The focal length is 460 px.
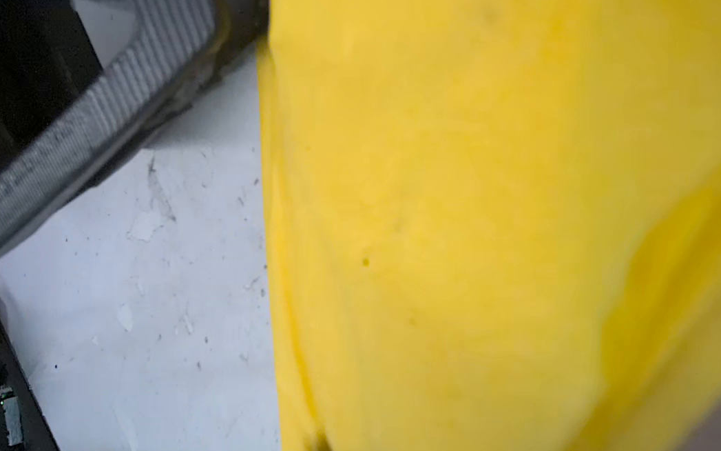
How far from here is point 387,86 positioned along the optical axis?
0.217ft

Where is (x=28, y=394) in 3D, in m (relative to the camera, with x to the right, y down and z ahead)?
(-0.259, 0.123, 0.333)

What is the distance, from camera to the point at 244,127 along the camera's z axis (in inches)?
4.43

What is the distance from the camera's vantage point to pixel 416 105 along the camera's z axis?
62 millimetres

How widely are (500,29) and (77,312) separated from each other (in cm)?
24.9

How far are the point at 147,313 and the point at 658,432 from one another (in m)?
0.153

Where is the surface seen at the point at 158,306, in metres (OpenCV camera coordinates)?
(-0.072, 0.027, 0.156)

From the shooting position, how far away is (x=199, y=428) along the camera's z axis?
142 millimetres

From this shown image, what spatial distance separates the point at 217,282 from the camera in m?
0.128

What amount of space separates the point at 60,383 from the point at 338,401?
0.260 meters

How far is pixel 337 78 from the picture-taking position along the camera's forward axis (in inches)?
2.93

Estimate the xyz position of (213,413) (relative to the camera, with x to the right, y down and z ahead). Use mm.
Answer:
(-45, 53, 135)

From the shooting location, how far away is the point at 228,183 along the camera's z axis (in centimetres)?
12.0

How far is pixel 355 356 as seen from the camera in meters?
0.086

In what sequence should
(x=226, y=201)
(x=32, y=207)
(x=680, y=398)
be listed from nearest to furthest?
(x=680, y=398) < (x=32, y=207) < (x=226, y=201)

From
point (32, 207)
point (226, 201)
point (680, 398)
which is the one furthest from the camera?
point (226, 201)

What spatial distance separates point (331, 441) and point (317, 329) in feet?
0.066

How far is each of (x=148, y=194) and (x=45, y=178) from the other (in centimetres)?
7.1

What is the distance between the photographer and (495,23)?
0.175ft

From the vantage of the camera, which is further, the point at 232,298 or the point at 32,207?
the point at 232,298

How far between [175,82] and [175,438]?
0.124 meters

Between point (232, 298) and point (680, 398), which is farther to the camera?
point (232, 298)
